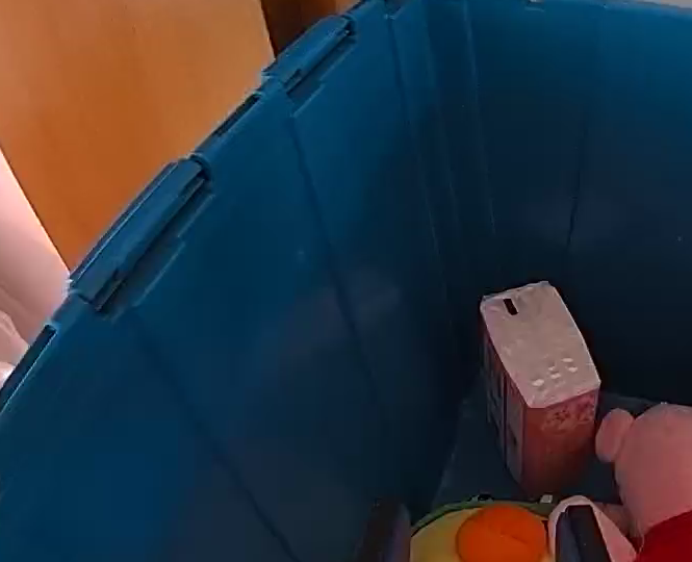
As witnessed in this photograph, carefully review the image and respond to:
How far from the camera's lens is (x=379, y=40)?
0.296m

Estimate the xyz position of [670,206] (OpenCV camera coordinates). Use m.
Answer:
(0.181, -0.046, 0.326)

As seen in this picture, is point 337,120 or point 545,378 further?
point 545,378

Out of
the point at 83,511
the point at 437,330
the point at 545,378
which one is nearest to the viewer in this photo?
the point at 83,511

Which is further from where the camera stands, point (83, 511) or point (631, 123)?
point (631, 123)

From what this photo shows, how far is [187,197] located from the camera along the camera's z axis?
0.205 metres

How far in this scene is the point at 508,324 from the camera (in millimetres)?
367

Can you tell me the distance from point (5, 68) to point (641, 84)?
1.456 feet

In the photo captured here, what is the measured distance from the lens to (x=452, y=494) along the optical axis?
420mm

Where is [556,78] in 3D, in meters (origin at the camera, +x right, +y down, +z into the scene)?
(0.107, -0.110, 0.315)

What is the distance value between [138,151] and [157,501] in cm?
31.7

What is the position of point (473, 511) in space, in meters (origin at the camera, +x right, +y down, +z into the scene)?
(0.065, 0.121, 0.315)

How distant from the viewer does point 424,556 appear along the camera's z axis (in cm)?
30.9

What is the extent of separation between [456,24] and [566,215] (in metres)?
0.131

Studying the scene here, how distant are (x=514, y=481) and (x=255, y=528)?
233mm

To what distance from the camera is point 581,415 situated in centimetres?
33.7

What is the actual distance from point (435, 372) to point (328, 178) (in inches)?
6.90

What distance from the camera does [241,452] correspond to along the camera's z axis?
9.09 inches

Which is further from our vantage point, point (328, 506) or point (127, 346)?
point (328, 506)

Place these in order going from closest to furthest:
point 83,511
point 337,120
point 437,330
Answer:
point 83,511
point 337,120
point 437,330

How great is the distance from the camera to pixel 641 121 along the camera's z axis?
30.6 centimetres

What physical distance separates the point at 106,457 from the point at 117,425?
0.010m

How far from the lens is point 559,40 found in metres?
0.301
